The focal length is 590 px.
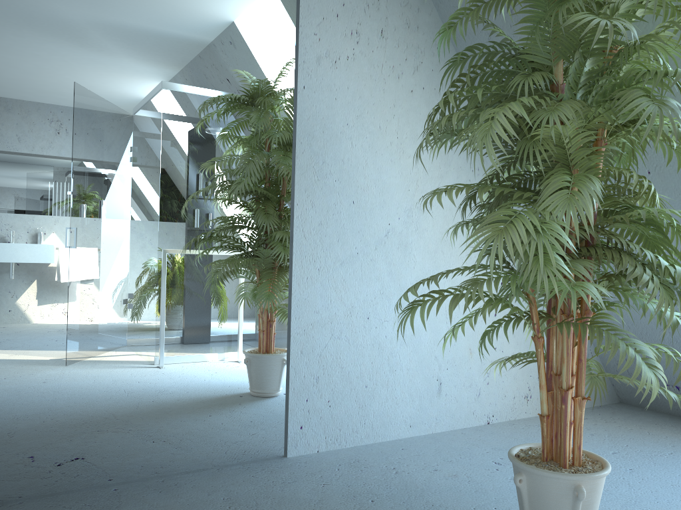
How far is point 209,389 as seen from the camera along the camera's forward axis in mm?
2280

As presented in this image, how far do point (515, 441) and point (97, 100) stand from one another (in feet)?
7.48

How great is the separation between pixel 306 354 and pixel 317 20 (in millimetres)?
1409

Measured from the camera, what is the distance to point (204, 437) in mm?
2273

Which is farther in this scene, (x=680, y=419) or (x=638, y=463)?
(x=680, y=419)

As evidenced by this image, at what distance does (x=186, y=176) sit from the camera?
2226 mm

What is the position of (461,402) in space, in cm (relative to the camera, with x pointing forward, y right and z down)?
(293, 60, 73)

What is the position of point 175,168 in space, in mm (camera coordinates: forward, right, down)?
(2205, -615, -324)

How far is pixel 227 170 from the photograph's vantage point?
2.31 metres

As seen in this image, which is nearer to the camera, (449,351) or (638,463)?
(638,463)

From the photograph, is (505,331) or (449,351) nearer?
(505,331)

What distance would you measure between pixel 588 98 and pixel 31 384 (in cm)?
195

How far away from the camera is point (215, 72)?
7.49 ft

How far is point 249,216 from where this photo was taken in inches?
92.9

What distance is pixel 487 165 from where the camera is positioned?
3.00m

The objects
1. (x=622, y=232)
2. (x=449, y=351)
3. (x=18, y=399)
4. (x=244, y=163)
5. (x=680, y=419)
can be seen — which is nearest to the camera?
(x=622, y=232)

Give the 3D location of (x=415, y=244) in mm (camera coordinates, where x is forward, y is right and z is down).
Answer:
(2770, 355, -52)

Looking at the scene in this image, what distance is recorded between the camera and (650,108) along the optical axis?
1311 mm

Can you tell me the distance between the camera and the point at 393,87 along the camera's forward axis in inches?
106

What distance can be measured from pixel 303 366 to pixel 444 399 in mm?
806

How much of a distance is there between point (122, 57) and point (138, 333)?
3.25 feet

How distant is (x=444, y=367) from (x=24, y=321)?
72.1 inches

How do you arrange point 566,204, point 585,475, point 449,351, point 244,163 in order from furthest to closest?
point 449,351
point 244,163
point 585,475
point 566,204
